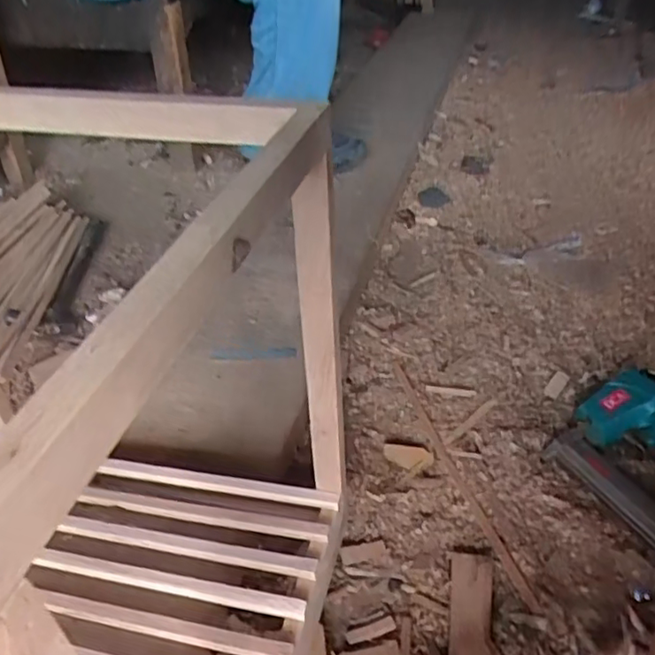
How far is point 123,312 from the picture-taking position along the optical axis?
0.620 feet

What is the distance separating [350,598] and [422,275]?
0.57 meters

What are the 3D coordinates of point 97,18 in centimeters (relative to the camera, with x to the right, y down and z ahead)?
(-43.5, -58.6, 115.3)

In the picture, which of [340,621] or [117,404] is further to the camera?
[340,621]

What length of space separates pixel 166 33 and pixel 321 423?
0.92 metres

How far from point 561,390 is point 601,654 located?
35.1 cm

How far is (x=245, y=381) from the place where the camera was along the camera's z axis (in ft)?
2.48

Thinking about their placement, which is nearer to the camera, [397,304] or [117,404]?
[117,404]

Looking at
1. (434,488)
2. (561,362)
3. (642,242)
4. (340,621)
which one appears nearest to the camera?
(340,621)

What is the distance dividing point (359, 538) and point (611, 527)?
263 mm

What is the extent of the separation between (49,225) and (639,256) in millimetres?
1022

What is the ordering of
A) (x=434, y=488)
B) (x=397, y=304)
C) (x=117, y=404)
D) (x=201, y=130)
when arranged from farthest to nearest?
(x=397, y=304)
(x=434, y=488)
(x=201, y=130)
(x=117, y=404)

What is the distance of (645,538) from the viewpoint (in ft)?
2.05

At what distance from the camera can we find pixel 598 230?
1136mm

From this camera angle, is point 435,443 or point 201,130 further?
point 435,443

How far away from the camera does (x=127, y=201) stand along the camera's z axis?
4.500ft

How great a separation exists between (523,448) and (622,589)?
179mm

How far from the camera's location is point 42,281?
3.022ft

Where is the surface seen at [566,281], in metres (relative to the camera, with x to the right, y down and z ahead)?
(0.396, -0.075, 1.005)

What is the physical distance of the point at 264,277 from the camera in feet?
2.96

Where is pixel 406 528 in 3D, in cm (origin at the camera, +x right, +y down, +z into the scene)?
(8.5, 21.6, 65.3)

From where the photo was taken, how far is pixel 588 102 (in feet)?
5.37

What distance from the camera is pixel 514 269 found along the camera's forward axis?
1.02 metres
